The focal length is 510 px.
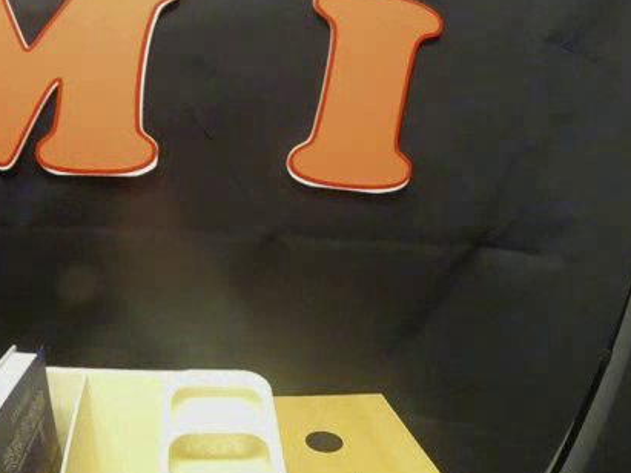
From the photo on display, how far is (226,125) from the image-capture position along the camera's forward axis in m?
0.546

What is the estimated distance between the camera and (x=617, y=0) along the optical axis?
1.939 feet

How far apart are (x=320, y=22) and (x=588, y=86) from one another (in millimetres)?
406

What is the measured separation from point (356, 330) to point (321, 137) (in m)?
0.317

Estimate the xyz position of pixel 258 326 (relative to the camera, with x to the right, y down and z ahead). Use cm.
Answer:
(-7.8, 13.8, 66.0)

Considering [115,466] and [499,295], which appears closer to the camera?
[115,466]

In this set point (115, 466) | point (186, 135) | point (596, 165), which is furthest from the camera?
point (596, 165)

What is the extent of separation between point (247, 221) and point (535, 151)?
0.413m

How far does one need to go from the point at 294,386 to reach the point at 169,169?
0.409 m

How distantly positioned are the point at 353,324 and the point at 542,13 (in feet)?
1.924

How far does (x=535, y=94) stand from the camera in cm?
61.5

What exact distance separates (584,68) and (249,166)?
0.511 meters

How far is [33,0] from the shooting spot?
440mm

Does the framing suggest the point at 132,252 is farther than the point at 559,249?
No

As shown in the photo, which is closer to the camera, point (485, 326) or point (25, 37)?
point (25, 37)

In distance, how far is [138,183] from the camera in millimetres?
547

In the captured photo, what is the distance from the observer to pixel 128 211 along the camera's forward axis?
0.556 meters

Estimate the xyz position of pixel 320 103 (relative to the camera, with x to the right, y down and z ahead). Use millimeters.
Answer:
(6, -177, 559)

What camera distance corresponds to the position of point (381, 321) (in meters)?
0.698

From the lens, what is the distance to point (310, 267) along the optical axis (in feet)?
2.104

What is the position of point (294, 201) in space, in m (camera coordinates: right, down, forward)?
(-0.026, -0.048, 0.601)

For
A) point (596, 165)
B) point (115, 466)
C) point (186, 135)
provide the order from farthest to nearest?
point (596, 165) → point (186, 135) → point (115, 466)

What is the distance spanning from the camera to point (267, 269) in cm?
62.9
